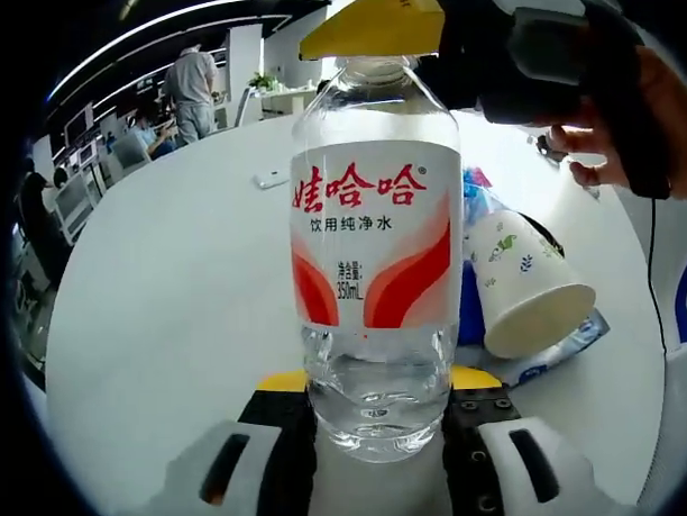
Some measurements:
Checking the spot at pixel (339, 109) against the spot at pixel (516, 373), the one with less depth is the spot at pixel (339, 109).
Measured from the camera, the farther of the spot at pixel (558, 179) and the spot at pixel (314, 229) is the spot at pixel (558, 179).
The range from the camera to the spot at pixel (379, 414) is 6.7 cm.
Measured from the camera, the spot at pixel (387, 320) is 6.1 cm away.
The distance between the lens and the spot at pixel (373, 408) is 6.6 cm.
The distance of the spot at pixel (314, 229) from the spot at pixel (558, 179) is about 72.4 cm.
